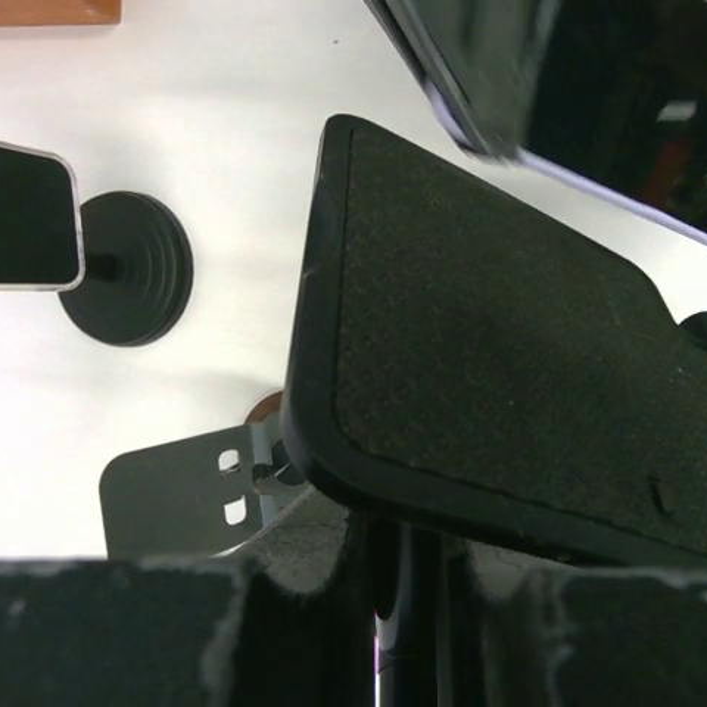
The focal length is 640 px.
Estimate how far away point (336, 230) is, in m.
0.080
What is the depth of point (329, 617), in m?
0.043
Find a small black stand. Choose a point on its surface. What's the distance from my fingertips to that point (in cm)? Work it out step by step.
Where the fingertips would meet: pixel (409, 435), depth ≈ 14.9 cm
Small black stand: pixel (128, 301), depth ≈ 45.2 cm
Forward = object depth − fingertip depth = 45.2 − 14.9 = 30.3 cm
Right of the fingertips ≈ -20.4 cm
Down from the fingertips ≈ -5.7 cm
Distance = √(forward² + right² + down²) = √(30.3² + (-20.4)² + (-5.7)²) = 37.0 cm
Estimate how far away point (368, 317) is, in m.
0.072
